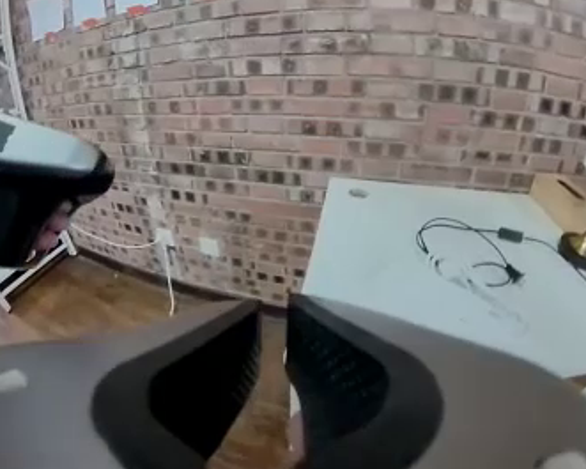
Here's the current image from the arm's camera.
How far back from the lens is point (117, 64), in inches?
29.1 inches.
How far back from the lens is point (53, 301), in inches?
49.2 inches.
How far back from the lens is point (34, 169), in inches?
4.4 inches.
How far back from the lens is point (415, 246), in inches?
22.5 inches.
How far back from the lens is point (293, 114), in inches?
29.4 inches.
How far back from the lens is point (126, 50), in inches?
27.6 inches.
